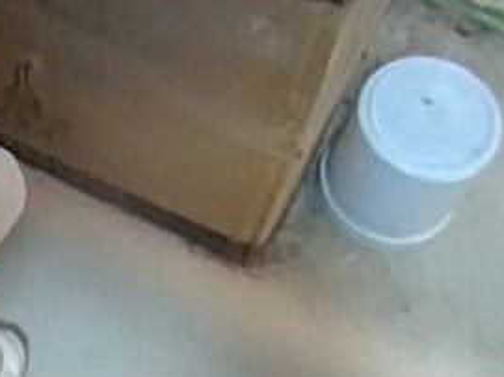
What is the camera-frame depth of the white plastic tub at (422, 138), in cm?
89.5
